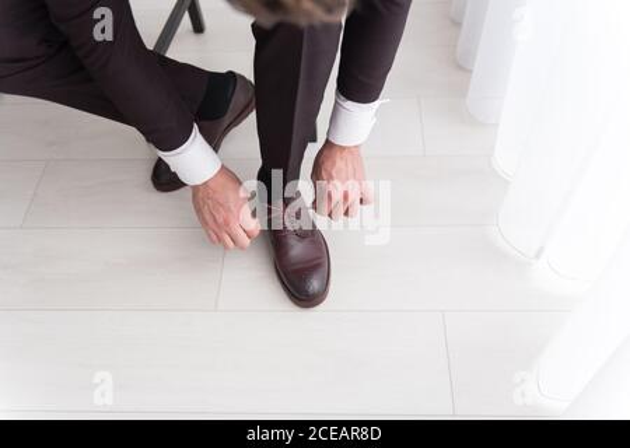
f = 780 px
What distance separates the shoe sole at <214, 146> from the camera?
The shoe sole at <214, 146> has a depth from the camera of 154.5 centimetres.
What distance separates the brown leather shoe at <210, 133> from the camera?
The brown leather shoe at <210, 133> has a depth from the camera of 151.9 centimetres.
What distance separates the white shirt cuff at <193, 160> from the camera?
The white shirt cuff at <193, 160> has a depth from the camera of 125.1 centimetres.
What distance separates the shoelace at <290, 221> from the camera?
The shoelace at <290, 221> has a depth from the camera of 139.3 centimetres.
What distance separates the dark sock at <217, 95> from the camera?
The dark sock at <217, 95> has a depth from the camera of 151.0 centimetres.
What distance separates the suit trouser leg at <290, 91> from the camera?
The suit trouser leg at <290, 91> has a depth from the camera of 117.1 centimetres.
